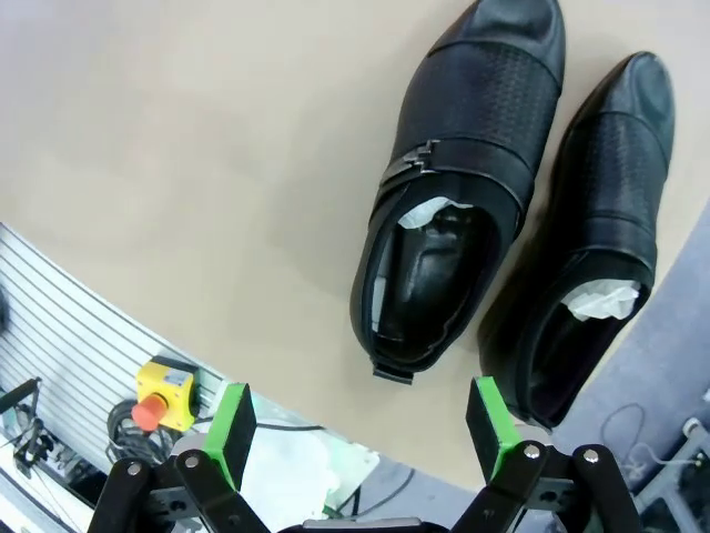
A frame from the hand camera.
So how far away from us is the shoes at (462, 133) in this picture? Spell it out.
Twenty centimetres

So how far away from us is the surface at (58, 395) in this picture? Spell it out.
Fifty-eight centimetres

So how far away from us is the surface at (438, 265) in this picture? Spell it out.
Twenty-four centimetres

